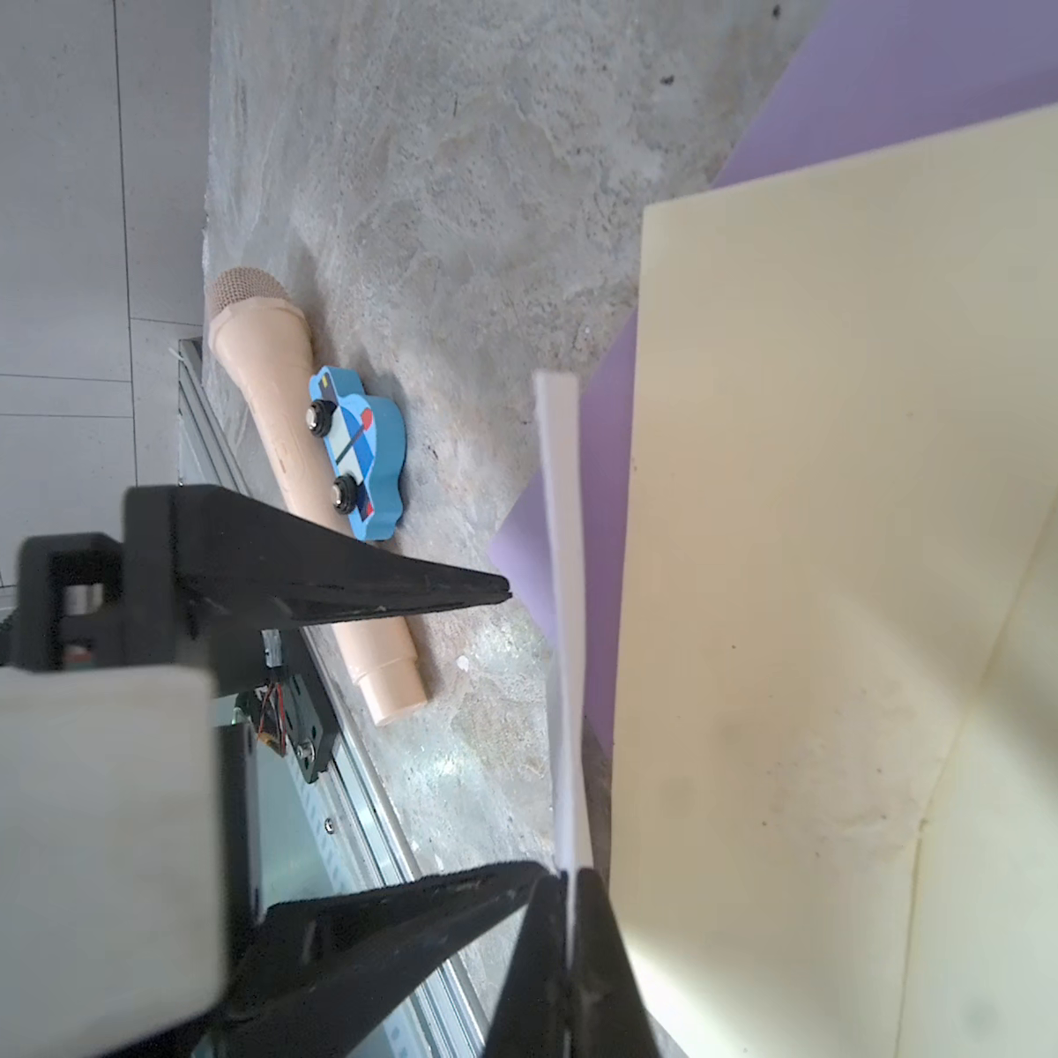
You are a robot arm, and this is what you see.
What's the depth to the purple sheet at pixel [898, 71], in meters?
0.106 m
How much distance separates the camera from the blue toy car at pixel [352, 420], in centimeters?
26.3 cm
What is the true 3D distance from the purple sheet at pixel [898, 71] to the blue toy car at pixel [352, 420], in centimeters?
21.9 cm
